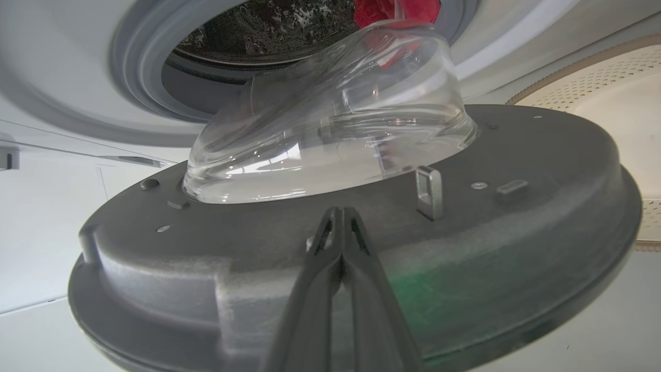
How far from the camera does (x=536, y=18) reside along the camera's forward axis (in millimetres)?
231

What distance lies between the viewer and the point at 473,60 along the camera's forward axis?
31.3 centimetres

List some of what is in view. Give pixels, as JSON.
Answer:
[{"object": "steel drum", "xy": [291, 25]}, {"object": "latch hook", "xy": [429, 185]}]

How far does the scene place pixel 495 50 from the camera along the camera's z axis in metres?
0.291

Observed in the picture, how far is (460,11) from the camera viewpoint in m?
0.228

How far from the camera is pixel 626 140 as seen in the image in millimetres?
354

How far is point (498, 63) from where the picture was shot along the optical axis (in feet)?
1.048

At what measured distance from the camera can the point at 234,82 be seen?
0.343m

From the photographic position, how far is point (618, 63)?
268 mm
